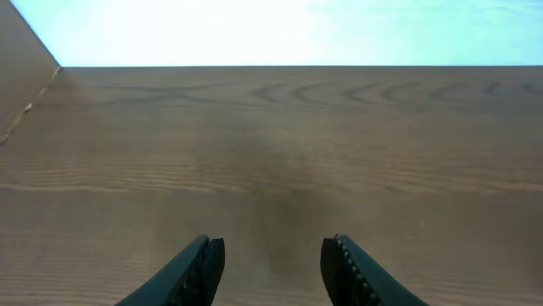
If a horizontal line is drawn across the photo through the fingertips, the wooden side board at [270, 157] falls above it.
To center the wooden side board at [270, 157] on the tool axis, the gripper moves 7 millimetres to the left and 169 millimetres down.
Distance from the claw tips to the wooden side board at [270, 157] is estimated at 437 millimetres.
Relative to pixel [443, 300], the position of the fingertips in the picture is higher.
